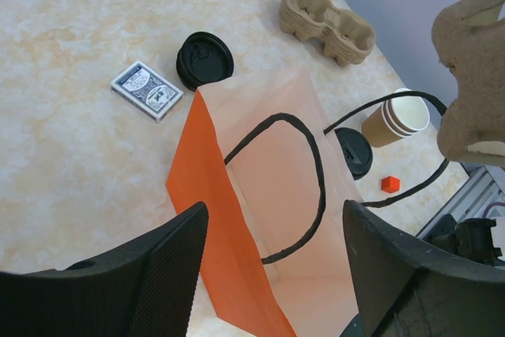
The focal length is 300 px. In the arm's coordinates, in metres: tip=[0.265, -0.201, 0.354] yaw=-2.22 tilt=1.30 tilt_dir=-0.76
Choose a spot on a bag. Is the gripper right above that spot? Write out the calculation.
Bag: at (256, 201)
Where the gripper would land: (191, 268)
Error right in the picture: about 0.083 m
Error up in the picture: about 0.098 m
Picture right, in the arm's axes = (cos(yaw), sin(yaw)) = (cos(-2.22), sin(-2.22)) = (-0.605, -0.797)
Picture up, in the arm's axes = (-sin(yaw), cos(yaw)) = (0.797, -0.605)
Move = error right * picture right + error up * picture up = 0.083 * (-0.605, -0.797) + 0.098 * (0.797, -0.605) = (0.028, -0.125) m
Target = tip + move = (0.265, -0.201) + (0.028, -0.125) = (0.293, -0.326) m
Distance to move = sqrt(0.028^2 + (-0.125)^2) = 0.128 m
Lined up (within 0.02 m)? 0.128 >= 0.02, so no
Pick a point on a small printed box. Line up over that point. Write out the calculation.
Small printed box: at (140, 86)
Where the gripper would land: (191, 268)
Error right in the picture: about -0.111 m
Error up in the picture: about 0.271 m
Picture right, in the arm's axes = (cos(yaw), sin(yaw)) = (cos(-2.22), sin(-2.22)) = (-0.605, -0.797)
Picture up, in the arm's axes = (-sin(yaw), cos(yaw)) = (0.797, -0.605)
Move = error right * picture right + error up * picture up = -0.111 * (-0.605, -0.797) + 0.271 * (0.797, -0.605) = (0.283, -0.075) m
Target = tip + move = (0.265, -0.201) + (0.283, -0.075) = (0.548, -0.276) m
Distance to move = sqrt(0.283^2 + (-0.075)^2) = 0.293 m
Already lined up (within 0.02 m)? 0.293 >= 0.02, so no
